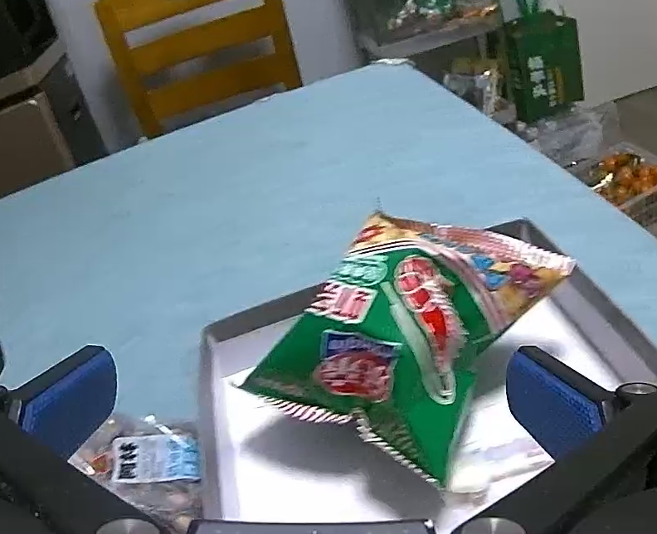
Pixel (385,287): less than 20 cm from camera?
no
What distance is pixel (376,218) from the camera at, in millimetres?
approx. 314 mm
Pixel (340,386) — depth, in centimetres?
approx. 26.7 cm
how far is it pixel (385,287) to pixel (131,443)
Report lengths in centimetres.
approx. 14.7 cm
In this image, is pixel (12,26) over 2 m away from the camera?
no
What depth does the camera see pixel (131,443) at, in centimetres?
approx. 28.6 cm
